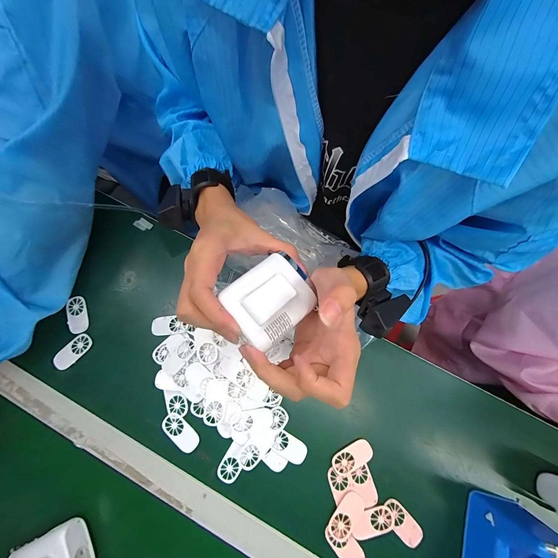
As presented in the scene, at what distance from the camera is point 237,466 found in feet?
1.223

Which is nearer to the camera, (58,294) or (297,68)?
(297,68)

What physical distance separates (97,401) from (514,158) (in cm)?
53.7

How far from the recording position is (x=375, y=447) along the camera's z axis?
38.1cm

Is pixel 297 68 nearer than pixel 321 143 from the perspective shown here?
Yes

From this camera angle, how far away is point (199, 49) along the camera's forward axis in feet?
0.744

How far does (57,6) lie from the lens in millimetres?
313

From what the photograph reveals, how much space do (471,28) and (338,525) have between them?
0.502 meters

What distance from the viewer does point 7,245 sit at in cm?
34.0

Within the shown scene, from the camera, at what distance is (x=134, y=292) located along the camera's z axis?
1.424ft

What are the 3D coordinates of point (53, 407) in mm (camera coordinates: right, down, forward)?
(-324, 184, 385)

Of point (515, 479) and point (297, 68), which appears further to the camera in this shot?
point (515, 479)

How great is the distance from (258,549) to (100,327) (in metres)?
0.382

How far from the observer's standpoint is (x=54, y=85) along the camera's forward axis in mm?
328

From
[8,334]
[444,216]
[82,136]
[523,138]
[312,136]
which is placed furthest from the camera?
[82,136]

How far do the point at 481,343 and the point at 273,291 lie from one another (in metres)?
0.457

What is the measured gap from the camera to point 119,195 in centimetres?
66.0

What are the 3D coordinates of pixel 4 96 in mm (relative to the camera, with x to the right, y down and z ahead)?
(-310, -206, 304)

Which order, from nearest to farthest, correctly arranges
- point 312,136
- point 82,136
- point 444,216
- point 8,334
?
1. point 444,216
2. point 312,136
3. point 8,334
4. point 82,136

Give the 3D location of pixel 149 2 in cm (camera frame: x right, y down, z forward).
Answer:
(-12.2, -26.0, 25.6)

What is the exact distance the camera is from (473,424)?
0.406 metres

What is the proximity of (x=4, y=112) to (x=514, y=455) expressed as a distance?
79.6 centimetres

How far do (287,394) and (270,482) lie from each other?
24.6 centimetres
